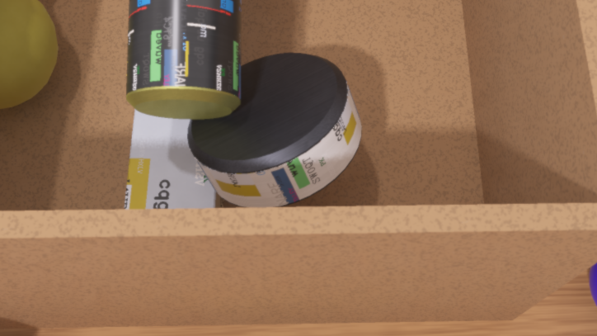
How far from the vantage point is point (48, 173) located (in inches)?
16.95

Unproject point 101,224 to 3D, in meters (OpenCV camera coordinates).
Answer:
(-0.066, 0.019, 0.243)

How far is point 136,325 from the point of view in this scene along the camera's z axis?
0.396m

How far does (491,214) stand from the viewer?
242 mm

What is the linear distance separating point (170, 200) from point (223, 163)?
2.41 inches

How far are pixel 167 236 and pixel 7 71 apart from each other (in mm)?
206

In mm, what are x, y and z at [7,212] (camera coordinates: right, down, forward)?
(-98, 15, 245)

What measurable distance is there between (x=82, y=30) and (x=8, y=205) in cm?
12.3

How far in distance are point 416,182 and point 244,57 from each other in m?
0.135

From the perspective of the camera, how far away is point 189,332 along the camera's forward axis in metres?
0.397

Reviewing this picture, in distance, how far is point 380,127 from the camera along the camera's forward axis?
0.440 m

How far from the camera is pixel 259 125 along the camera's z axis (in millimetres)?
345

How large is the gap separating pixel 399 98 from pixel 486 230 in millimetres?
217

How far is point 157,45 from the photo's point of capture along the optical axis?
0.318 meters

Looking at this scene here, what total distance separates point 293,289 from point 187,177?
10.4 centimetres

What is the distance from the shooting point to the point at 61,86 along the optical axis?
1.486 ft

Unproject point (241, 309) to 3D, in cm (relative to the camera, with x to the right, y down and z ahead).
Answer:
(-2.9, 7.0, 35.7)

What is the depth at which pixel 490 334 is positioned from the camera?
394 mm
